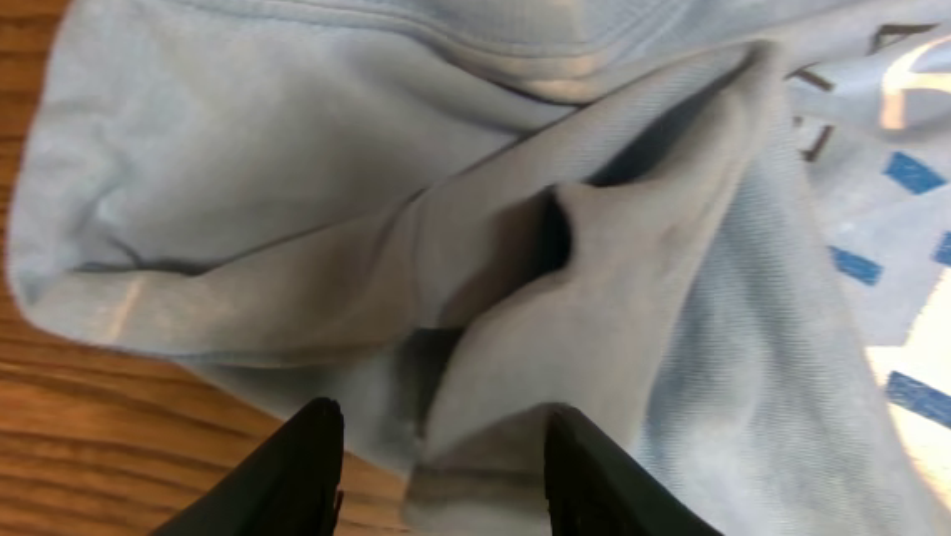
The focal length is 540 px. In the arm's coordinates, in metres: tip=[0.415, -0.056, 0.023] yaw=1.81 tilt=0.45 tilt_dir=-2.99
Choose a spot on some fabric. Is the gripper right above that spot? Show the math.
Fabric: at (422, 191)
Spot straight below the gripper: (443, 420)
Error right in the image ≈ -0.005 m
Error up in the image ≈ 0.043 m
Image right, in the arm's axes = (cos(yaw), sin(yaw)) = (cos(1.81), sin(1.81)) = (-0.237, 0.972)
Image up, in the arm's axes = (-sin(yaw), cos(yaw)) = (-0.972, -0.237)
Move = error right * image right + error up * image up = -0.005 * (-0.237, 0.972) + 0.043 * (-0.972, -0.237) = (-0.041, -0.015) m
Goal = tip + move = (0.415, -0.056) + (-0.041, -0.015) = (0.374, -0.071) m
Distance to move = sqrt((-0.041)^2 + (-0.015)^2) = 0.044 m
Lined up (within 0.02 m)? 0.044 >= 0.02, so no
